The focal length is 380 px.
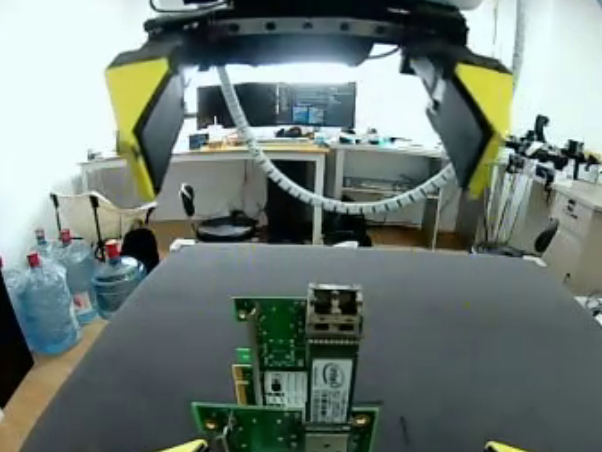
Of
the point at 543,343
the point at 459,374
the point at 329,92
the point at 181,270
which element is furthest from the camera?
the point at 329,92

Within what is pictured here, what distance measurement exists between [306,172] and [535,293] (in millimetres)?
1998

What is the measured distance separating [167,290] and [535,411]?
488mm

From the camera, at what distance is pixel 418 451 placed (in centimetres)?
24.8

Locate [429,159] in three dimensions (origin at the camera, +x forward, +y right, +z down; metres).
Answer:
(2.695, 0.942, -0.527)

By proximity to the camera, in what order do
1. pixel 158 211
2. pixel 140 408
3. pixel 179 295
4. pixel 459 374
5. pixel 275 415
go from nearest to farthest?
1. pixel 275 415
2. pixel 140 408
3. pixel 459 374
4. pixel 179 295
5. pixel 158 211

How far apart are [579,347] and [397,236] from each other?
98.33 inches

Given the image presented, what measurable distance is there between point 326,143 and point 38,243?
1.87 metres

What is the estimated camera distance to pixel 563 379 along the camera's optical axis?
313mm

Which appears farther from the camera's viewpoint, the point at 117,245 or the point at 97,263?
the point at 97,263

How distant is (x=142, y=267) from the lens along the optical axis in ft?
5.09

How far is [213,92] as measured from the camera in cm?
257.8

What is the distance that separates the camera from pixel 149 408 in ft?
0.97

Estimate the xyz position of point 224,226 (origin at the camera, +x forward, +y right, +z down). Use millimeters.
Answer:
(2295, -472, -10)

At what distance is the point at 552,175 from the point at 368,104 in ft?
4.79

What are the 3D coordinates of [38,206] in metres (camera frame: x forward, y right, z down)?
(1.955, -1.649, -0.225)

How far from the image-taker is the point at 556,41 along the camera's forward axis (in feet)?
7.42

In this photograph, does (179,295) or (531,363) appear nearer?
(531,363)

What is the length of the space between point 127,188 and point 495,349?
10.695 feet

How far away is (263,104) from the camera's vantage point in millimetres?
2656

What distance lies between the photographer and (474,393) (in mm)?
308

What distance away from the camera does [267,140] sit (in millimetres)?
2558

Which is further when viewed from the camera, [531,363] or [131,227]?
[131,227]
